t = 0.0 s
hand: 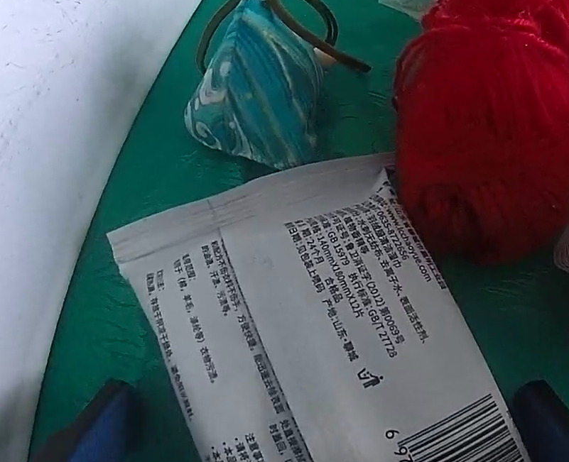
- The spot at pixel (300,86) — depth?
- Roughly 12.4 centimetres
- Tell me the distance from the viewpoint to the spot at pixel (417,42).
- Roughly 11.1 centimetres
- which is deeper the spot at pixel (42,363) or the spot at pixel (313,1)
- The spot at pixel (313,1)
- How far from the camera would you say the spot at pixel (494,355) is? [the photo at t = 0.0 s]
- Roughly 11.0 centimetres
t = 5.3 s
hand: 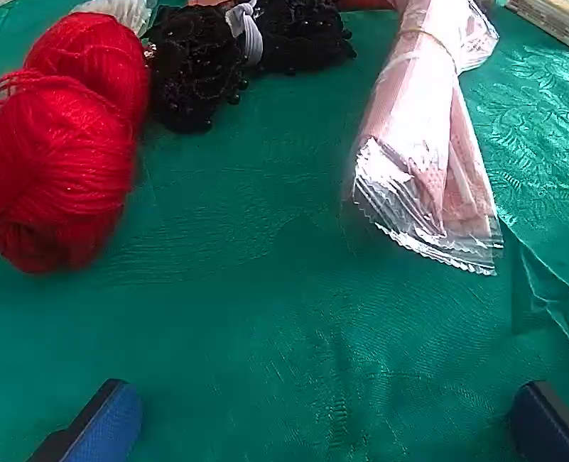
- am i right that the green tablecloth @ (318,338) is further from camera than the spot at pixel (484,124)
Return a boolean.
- False
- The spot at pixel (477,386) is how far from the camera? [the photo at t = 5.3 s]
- Roughly 10.8 centimetres
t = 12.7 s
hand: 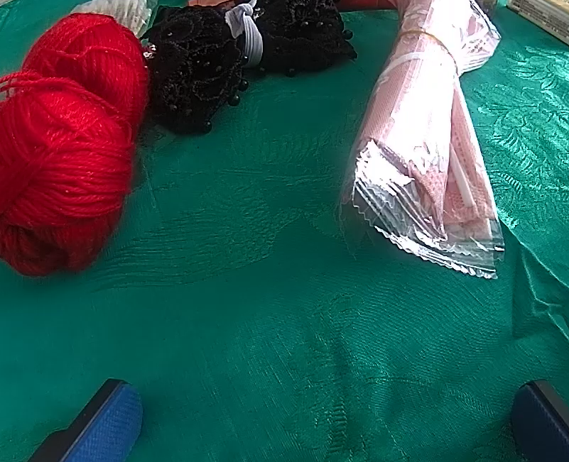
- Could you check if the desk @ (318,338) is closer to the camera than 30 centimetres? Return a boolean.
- True
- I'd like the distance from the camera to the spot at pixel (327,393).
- Roughly 11.1 centimetres
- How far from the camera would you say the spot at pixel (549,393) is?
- Roughly 8.7 centimetres
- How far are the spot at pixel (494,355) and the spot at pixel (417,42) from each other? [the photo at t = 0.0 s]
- Roughly 9.2 centimetres
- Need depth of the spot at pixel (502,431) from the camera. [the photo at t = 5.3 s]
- Roughly 9.9 centimetres
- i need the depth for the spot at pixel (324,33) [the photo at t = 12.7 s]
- Roughly 20.7 centimetres
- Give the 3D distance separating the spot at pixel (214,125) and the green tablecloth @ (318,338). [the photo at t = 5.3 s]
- Roughly 11.0 centimetres
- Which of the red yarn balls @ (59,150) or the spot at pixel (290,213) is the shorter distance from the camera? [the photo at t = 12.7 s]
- The red yarn balls @ (59,150)
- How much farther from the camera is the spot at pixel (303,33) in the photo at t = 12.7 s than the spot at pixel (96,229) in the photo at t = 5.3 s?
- 6.9 centimetres
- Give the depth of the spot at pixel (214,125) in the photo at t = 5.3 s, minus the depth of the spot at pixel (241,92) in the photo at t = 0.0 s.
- 6.6 centimetres
